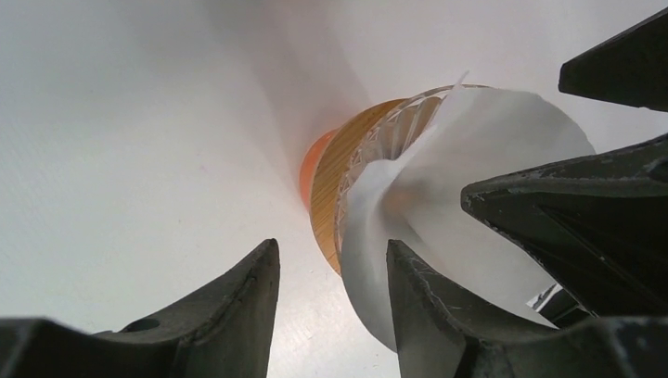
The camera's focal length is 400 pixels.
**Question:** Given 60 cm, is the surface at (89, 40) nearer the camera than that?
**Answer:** yes

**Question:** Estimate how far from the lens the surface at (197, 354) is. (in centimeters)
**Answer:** about 5.9 cm

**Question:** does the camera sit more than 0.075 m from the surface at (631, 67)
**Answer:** yes

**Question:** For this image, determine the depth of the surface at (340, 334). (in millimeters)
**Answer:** about 344 mm

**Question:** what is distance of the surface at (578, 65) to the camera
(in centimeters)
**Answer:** about 17.3 cm

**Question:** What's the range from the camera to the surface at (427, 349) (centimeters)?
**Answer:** about 8.0 cm

